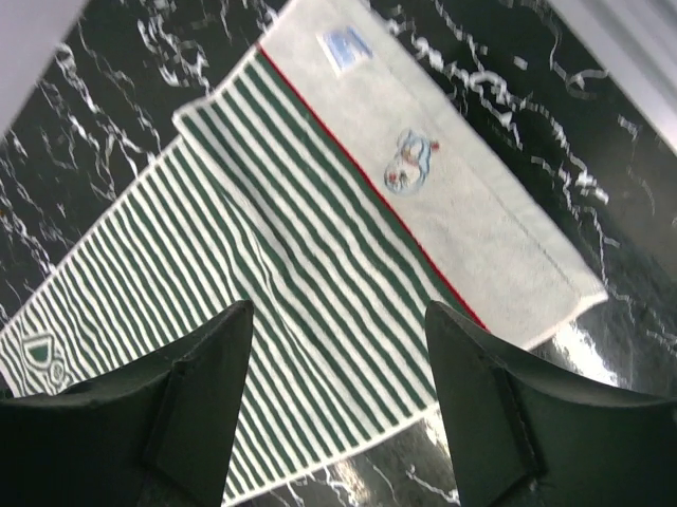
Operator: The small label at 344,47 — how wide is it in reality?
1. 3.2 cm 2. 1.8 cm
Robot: 1
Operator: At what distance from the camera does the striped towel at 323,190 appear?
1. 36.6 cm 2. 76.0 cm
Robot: 1
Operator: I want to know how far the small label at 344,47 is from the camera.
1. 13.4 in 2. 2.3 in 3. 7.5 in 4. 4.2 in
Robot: 1
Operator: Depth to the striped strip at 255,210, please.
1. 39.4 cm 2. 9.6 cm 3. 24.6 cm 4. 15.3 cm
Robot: 1
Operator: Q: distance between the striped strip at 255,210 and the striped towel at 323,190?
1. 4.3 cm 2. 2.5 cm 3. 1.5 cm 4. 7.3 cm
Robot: 4
